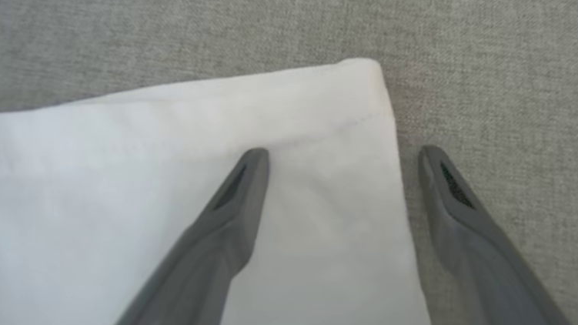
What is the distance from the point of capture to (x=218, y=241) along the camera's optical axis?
83 mm

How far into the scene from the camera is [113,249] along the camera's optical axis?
0.11m

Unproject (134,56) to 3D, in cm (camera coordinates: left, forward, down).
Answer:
(4.5, 11.8, -3.1)

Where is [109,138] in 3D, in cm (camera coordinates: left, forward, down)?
(4.9, 11.5, -0.7)

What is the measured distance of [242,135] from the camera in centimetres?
11.1

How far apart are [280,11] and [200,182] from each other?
56 mm

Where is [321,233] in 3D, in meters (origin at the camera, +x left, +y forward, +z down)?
(-0.009, 0.103, 0.019)

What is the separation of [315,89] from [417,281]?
61 millimetres

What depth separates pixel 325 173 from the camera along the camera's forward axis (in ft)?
0.35

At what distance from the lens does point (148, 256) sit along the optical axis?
0.351 feet

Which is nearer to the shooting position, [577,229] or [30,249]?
[577,229]

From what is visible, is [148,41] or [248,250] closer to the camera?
[248,250]

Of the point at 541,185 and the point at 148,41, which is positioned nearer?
the point at 541,185

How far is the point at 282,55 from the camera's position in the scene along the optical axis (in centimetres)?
11.2

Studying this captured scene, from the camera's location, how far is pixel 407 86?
0.11 metres

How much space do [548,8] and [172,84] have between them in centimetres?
11.8

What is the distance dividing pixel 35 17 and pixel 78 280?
0.08 meters

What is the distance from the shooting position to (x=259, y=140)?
111 mm

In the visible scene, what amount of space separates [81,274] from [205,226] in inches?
1.80

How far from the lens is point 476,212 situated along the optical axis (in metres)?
0.08

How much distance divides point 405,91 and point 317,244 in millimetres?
50
